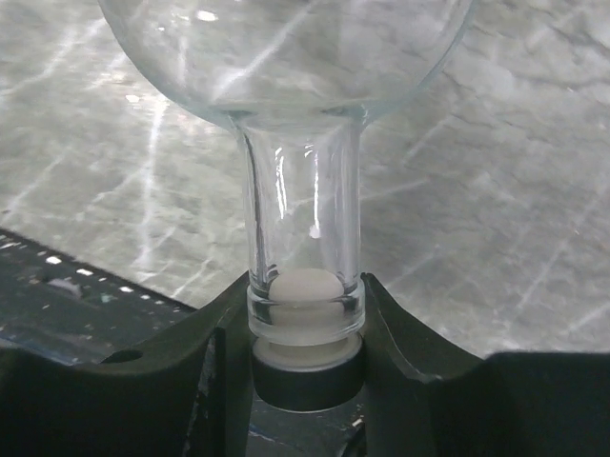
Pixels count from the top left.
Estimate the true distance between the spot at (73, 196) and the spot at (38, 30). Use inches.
Around 2.9 in.
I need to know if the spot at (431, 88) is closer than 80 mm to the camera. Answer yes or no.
No.
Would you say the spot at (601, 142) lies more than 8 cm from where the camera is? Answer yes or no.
Yes.
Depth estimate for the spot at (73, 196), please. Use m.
Around 0.205 m.
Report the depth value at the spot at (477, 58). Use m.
Around 0.172 m.
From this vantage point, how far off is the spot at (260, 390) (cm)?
Around 11.5 cm.
